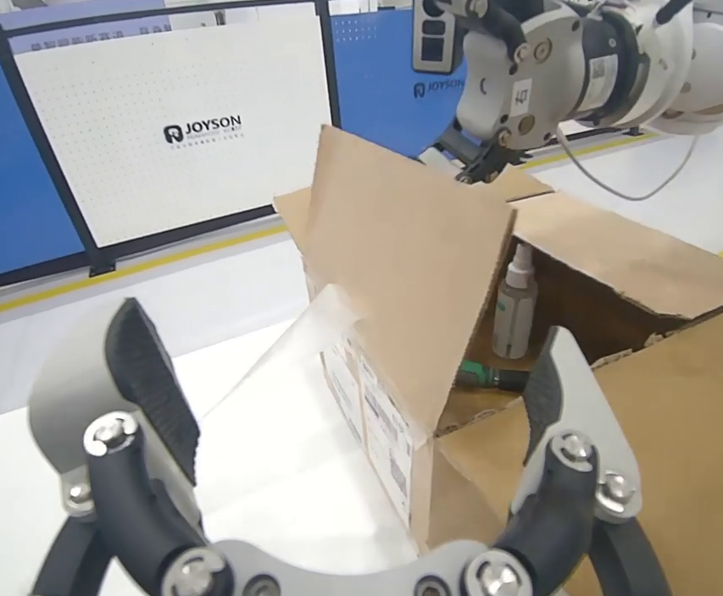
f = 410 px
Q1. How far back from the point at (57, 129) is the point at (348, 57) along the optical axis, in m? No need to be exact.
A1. 0.5 metres

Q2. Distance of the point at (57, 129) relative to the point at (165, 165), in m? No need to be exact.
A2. 0.5 metres

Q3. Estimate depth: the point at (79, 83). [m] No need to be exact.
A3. 1.8 metres

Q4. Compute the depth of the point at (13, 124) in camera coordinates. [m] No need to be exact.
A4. 1.7 metres

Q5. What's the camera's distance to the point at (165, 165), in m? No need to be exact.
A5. 2.1 metres

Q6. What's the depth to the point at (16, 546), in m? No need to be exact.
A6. 0.3 metres

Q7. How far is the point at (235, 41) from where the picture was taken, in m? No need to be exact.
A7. 2.0 metres

